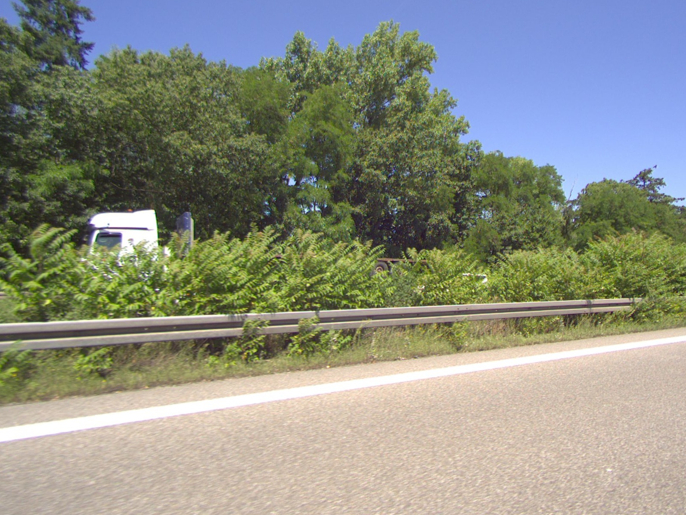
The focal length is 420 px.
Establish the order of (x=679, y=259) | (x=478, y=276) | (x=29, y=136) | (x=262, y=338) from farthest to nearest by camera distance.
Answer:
(x=29, y=136) → (x=679, y=259) → (x=478, y=276) → (x=262, y=338)

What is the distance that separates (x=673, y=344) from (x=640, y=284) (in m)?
3.48

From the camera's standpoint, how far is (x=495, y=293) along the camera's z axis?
9987mm

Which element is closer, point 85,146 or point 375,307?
point 375,307

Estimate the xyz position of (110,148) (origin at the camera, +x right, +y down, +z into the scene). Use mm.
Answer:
(-15199, -6856, 28394)

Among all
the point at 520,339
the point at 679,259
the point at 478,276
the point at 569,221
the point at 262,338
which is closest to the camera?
the point at 262,338

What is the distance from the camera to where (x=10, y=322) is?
4.79 meters

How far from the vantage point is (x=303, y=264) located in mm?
6980

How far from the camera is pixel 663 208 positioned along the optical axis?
64700 mm

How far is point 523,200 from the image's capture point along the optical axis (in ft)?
187

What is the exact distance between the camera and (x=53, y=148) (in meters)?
27.1

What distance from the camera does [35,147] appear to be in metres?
26.0

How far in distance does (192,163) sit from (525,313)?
23.7 meters

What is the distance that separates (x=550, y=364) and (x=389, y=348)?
2.44 m

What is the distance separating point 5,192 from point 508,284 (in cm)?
2940

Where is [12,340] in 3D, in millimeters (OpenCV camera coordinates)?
(-3580, 864, 4740)

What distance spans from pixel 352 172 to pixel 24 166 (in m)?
23.4

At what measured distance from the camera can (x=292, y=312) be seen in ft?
20.6

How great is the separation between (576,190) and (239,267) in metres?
80.1

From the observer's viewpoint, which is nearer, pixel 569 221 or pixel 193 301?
pixel 193 301

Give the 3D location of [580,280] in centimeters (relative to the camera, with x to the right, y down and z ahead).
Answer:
(569, 53, 994)

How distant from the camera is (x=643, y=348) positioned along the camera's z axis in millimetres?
7598

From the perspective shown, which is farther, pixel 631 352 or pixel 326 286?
pixel 631 352
